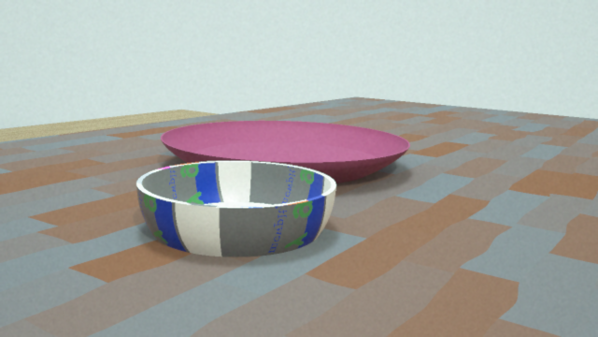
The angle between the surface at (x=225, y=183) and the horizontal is 75°.
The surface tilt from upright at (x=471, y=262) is 90°.
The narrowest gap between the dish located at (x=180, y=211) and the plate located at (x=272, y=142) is 1.8 cm.
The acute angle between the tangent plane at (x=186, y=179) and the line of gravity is 9°.
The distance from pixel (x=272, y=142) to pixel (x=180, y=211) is 29.7 cm.
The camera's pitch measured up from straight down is 78°.
